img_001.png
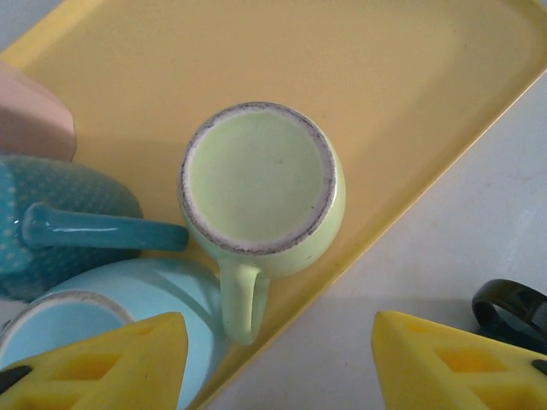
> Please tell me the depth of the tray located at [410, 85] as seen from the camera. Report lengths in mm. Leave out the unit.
232
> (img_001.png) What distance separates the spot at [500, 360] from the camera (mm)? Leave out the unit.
64
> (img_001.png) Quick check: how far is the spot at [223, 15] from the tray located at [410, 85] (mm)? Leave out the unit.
144
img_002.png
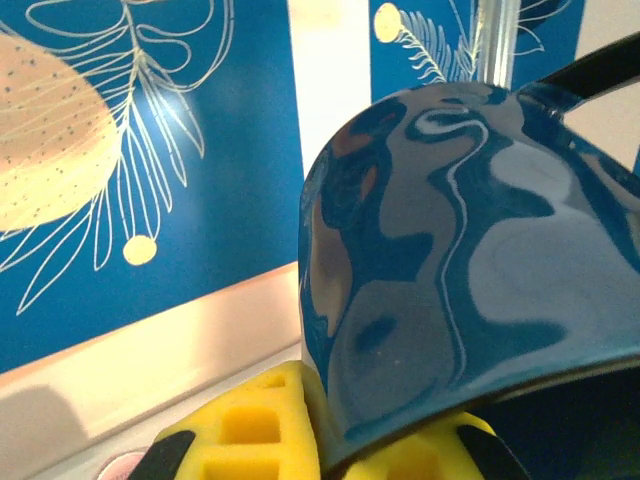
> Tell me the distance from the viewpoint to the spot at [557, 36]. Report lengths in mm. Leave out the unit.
606
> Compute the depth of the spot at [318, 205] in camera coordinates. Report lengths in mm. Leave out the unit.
96
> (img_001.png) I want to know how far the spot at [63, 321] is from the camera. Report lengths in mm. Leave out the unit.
117
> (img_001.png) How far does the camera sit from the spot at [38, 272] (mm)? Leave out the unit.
146
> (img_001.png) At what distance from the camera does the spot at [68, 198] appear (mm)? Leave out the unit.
156
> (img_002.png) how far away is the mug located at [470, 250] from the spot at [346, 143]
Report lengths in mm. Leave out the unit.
50
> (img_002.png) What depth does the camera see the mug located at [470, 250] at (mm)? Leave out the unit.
60
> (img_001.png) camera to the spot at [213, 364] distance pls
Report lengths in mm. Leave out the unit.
162
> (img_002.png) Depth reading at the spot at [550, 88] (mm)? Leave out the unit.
92
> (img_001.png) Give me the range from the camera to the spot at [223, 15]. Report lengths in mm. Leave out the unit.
244
